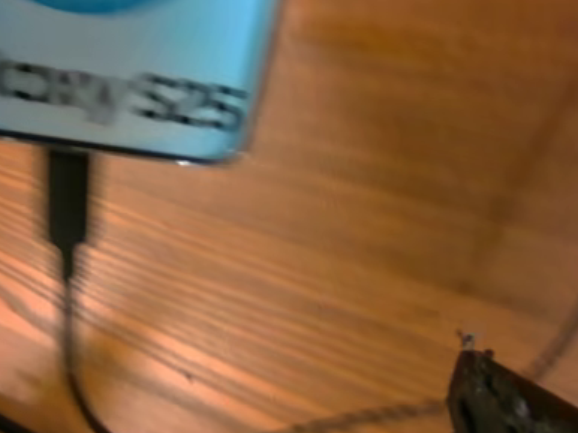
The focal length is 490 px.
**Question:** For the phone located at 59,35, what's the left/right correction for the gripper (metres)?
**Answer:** left: 0.027

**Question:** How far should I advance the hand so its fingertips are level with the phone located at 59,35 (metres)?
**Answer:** 0.013

